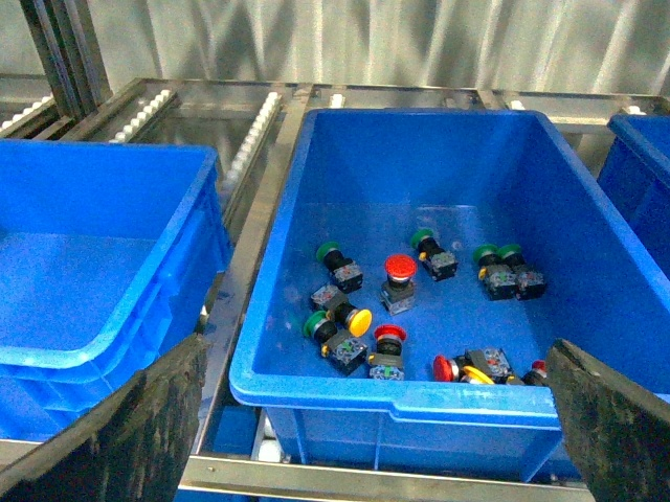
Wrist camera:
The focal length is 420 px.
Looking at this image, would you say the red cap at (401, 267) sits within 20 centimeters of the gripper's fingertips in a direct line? No
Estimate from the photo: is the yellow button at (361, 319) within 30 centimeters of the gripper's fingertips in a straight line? No
